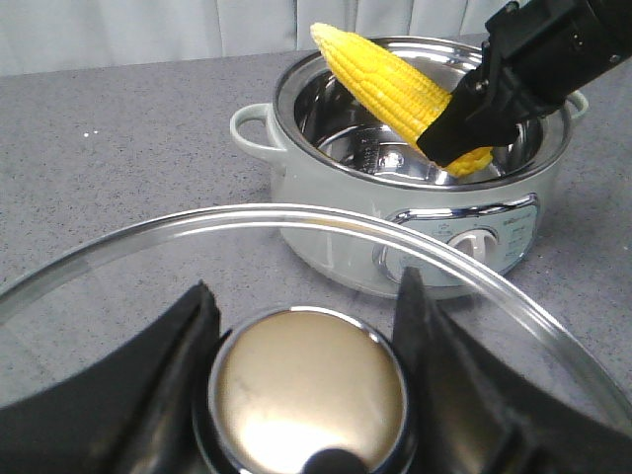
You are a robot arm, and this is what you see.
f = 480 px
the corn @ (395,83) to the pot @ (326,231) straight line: 21.1 centimetres
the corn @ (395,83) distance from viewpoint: 37.5 centimetres
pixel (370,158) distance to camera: 50.2 centimetres
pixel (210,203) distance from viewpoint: 49.8 centimetres
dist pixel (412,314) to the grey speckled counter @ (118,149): 52.6 centimetres
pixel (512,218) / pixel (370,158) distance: 19.5 centimetres
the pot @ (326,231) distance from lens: 20.3 centimetres
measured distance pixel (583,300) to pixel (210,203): 35.5 centimetres
